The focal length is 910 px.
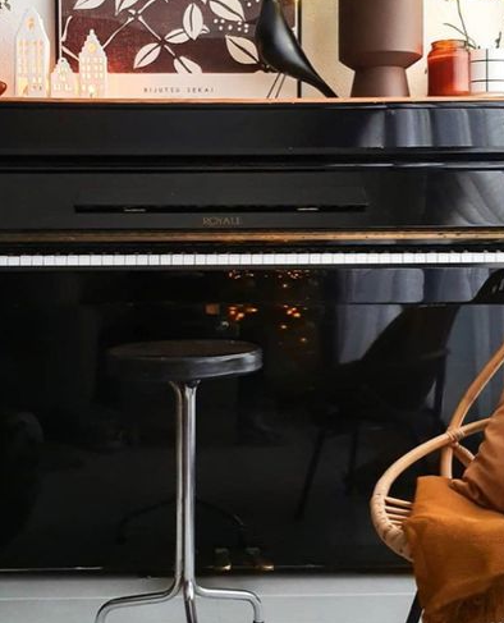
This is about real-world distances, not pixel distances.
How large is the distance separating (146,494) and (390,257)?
90cm

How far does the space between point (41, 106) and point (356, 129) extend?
849 millimetres

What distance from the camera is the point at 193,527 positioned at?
2218mm

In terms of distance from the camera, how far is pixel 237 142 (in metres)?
2.42

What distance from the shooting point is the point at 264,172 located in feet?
7.96

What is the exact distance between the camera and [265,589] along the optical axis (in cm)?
246

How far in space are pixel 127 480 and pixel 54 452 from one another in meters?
0.21

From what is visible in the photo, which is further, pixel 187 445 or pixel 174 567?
pixel 174 567

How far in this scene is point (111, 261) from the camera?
7.26ft

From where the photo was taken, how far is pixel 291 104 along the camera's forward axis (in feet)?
7.96

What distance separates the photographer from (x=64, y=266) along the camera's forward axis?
2.21 meters

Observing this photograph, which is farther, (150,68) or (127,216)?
(150,68)

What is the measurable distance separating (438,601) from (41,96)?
1.69 m

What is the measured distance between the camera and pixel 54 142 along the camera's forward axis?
238 centimetres

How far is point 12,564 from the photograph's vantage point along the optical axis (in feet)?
8.08

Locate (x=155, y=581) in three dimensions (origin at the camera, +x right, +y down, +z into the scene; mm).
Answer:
(-257, 703, 2487)

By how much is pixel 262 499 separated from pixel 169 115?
1.05 meters

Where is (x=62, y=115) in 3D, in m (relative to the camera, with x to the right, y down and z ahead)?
(-0.51, -0.52, 2.39)

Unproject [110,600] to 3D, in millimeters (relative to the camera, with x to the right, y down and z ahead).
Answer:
(-335, 674, 2226)

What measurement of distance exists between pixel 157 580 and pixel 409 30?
5.37ft

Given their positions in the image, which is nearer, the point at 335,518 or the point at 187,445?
the point at 187,445
